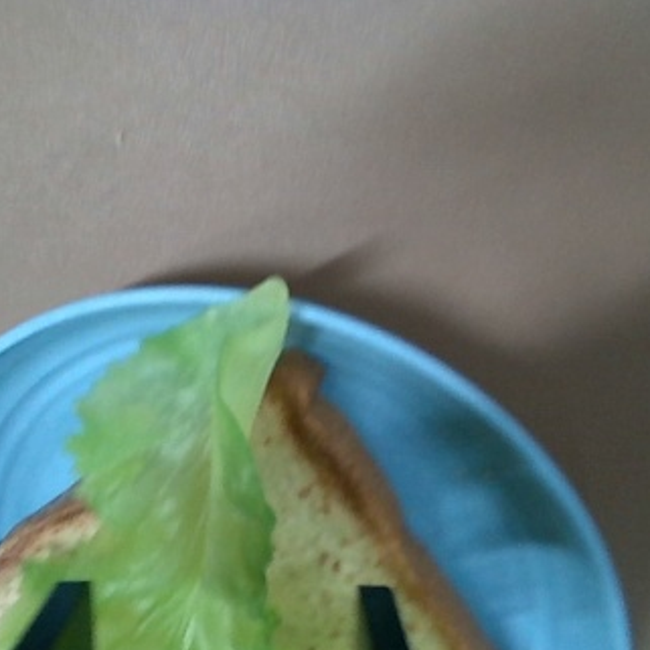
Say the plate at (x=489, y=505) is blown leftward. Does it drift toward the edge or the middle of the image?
the middle
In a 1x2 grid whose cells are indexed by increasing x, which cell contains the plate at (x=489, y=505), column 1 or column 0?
column 1
